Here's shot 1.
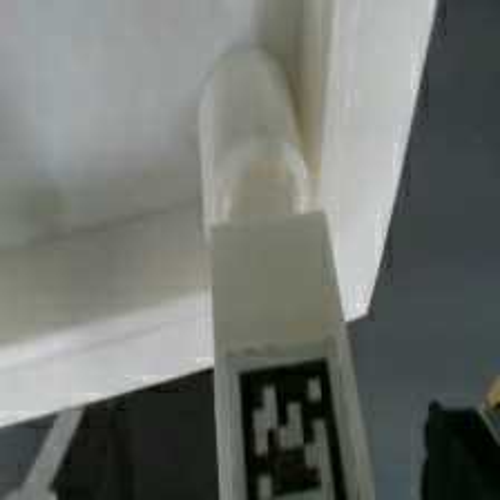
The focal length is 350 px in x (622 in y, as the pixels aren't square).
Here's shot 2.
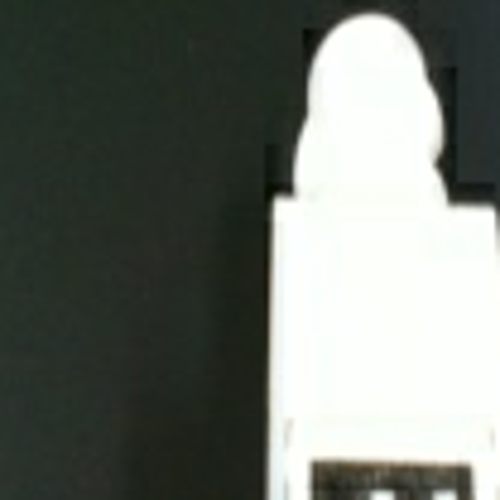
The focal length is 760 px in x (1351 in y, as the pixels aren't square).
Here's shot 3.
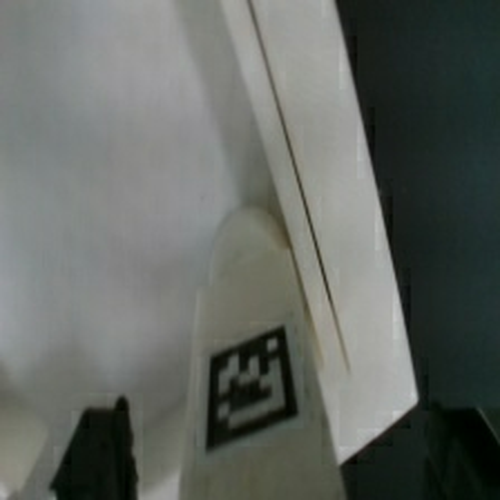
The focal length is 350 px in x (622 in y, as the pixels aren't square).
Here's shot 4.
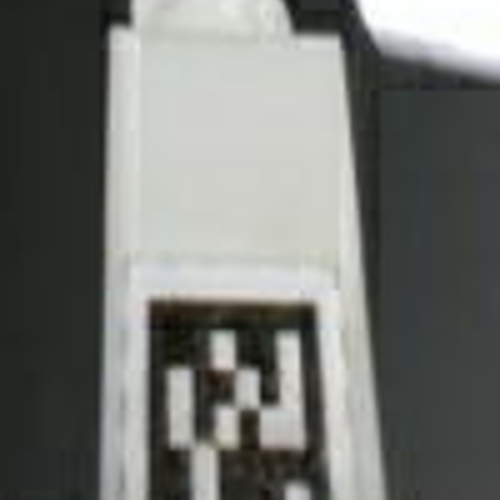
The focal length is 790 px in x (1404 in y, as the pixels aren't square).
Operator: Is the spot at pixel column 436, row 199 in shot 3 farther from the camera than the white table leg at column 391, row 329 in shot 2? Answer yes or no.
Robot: yes
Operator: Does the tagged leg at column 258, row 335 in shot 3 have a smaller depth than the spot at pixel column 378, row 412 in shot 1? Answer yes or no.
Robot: yes
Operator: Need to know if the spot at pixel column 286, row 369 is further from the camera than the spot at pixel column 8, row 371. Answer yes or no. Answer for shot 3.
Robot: no
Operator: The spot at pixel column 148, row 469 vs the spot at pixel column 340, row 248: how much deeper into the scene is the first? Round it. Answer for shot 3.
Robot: about 3 centimetres
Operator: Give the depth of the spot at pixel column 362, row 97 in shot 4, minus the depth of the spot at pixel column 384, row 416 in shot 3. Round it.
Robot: 5 centimetres
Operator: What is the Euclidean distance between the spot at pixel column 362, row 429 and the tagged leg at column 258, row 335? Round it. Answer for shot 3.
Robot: about 6 centimetres
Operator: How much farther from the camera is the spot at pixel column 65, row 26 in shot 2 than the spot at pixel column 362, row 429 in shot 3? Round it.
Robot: 2 centimetres
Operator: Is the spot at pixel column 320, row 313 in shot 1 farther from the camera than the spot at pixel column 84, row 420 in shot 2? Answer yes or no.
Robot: no
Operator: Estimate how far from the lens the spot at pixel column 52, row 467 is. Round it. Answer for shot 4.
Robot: about 17 centimetres
